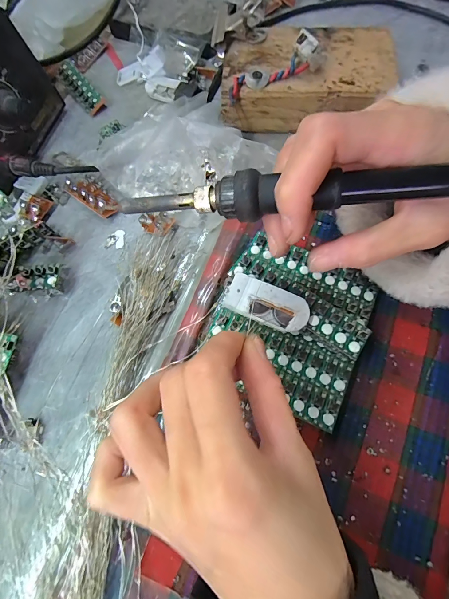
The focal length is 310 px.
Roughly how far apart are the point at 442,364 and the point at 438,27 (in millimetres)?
354

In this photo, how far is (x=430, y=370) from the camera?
212mm

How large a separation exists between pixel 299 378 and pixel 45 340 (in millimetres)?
184

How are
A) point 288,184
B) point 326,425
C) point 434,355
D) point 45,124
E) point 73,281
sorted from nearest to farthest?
point 288,184 < point 326,425 < point 434,355 < point 73,281 < point 45,124

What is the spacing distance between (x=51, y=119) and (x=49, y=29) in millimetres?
95

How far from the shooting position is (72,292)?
24.5cm

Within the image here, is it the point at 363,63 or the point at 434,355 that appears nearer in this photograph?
the point at 434,355

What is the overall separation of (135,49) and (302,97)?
206 mm

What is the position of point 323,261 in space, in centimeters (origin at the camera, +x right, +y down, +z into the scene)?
(4.7, -1.8, 15.0)

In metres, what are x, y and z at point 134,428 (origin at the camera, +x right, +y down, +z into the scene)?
(-0.034, 0.049, 0.121)

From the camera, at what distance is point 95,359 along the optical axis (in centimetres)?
22.8

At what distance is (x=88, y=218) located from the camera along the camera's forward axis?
265 mm

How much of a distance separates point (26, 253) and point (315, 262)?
23.3 centimetres

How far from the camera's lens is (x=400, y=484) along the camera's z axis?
0.192 m

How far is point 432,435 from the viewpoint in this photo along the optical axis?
0.200 m

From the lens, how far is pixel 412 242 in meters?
0.141

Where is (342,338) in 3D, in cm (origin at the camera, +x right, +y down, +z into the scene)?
(7.2, 2.4, 19.4)

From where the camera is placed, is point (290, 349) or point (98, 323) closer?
point (290, 349)

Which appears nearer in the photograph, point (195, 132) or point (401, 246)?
point (401, 246)

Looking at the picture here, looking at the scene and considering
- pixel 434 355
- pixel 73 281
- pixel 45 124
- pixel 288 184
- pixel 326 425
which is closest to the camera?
pixel 288 184

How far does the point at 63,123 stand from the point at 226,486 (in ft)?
1.122

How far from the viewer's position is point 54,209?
27.0 cm

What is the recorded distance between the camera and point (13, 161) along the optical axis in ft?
0.817
